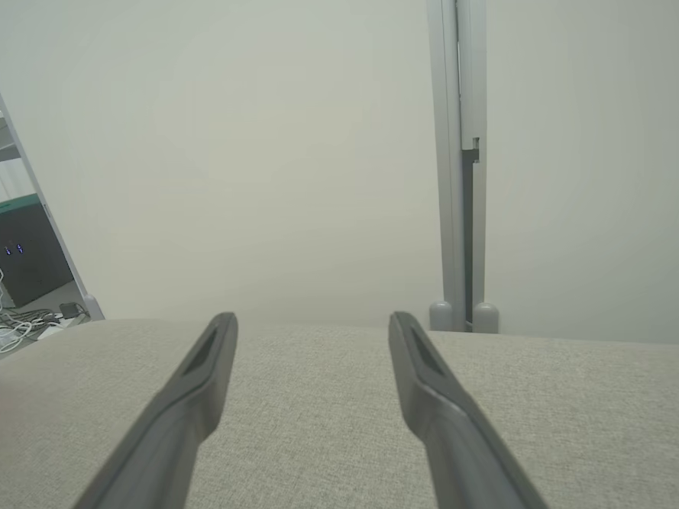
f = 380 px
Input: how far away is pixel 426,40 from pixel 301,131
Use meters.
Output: 0.221 meters
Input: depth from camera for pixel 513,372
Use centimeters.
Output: 28.1 centimeters
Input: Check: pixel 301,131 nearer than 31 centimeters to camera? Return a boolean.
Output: false
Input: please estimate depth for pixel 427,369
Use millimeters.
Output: 84 millimeters
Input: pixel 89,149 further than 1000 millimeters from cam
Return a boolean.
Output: false
